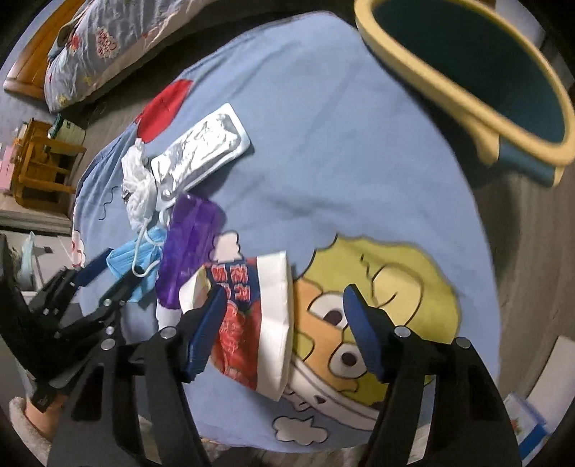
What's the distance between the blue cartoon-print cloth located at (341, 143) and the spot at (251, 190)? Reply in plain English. The vector from the blue cartoon-print cloth located at (341, 143) to the spot at (251, 190) has a length of 0.072 m.
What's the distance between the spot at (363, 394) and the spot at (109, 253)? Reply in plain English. The vector from the spot at (363, 394) to the spot at (109, 253) has a length of 0.264 m.
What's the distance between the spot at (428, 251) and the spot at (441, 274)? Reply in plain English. The vector from the spot at (428, 251) to the spot at (441, 274) has a length of 0.016 m.
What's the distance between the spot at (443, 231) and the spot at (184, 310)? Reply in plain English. The vector from the spot at (443, 231) to the spot at (184, 310) has a length of 0.165 m.
